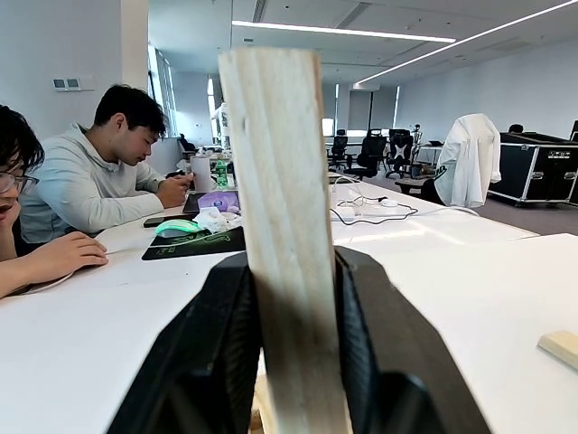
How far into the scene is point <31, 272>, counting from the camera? 0.472 m
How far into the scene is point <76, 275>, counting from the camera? 0.527 m
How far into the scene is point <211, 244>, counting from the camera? 0.672 m
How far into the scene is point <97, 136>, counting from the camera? 0.987 m
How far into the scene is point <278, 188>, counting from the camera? 0.068 m
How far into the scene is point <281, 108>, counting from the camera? 0.065 m
